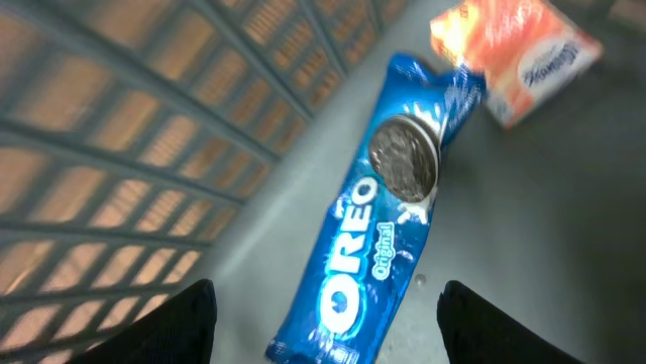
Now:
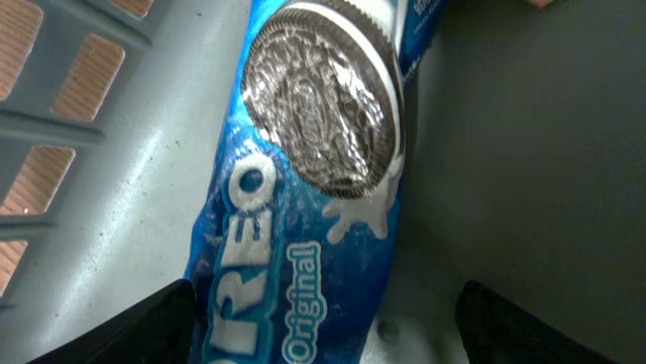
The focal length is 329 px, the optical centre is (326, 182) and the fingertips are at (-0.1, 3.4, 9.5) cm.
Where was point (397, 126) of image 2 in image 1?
[436, 173]
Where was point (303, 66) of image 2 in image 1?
[399, 143]
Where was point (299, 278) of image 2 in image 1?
[382, 239]
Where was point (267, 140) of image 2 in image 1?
[376, 172]
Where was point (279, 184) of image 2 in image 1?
[377, 193]
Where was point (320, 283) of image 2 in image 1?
[393, 242]
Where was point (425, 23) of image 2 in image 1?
[452, 131]
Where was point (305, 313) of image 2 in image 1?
[384, 255]
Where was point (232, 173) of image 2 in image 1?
[355, 185]
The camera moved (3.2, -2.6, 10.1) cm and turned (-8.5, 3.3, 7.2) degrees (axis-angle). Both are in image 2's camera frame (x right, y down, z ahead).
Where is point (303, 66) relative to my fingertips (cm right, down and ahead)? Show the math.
Same point in image 1: (399, 143)
Lens distortion: small
Corrected for the turn = (399, 143) rotated by (8.5, -3.3, -7.2) degrees = (373, 85)
Disparity in x = 373 - 303 = 70 px
Pixels from centre = 373 - 326 = 47 px
Depth = (focal length * move right - pixels from centre * move ahead) / disparity = (329 * 3.2 - 47 * 10.1) / 70 = (1052.8 - 474.7) / 70 = 578.1 / 70 = 8.3 cm
Right of the camera = (x - centre x) * depth / focal length = (303 - 326) * 8.3 / 329 = -0.6 cm
Down from the camera = (y - centre y) * depth / focal length = (66 - 182) * 8.3 / 329 = -2.9 cm
From the fingertips = (right, down, depth) - fingertips = (-0.6, -2.9, 8.3) - (-0.1, 3.4, 9.5) = (-0.5, -6.3, -1.2) cm
Between the fingers? no
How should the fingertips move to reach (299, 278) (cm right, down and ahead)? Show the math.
Same point in image 1: (382, 239)
Lens distortion: small
Corrected for the turn = (382, 239) rotated by (8.5, -3.3, -7.2) degrees = (366, 183)
Disparity in y = 183 - 278 = -95 px
Pixels from centre = 183 - 182 = 1 px
Depth = (focal length * move down - pixels from centre * move ahead) / disparity = (329 * (-2.6) - 1 * 10.1) / (-95) = (-855.4 - 10.1) / (-95) = -865.5 / (-95) = 9.1 cm
Right of the camera = (x - centre x) * depth / focal length = (299 - 326) * 9.1 / 329 = -0.7 cm
Down from the camera = (y - centre y) * depth / focal length = (278 - 182) * 9.1 / 329 = 2.7 cm
From the fingertips = (right, down, depth) - fingertips = (-0.7, 2.7, 9.1) - (-0.1, 3.4, 9.5) = (-0.6, -0.7, -0.4) cm
Between the fingers? yes
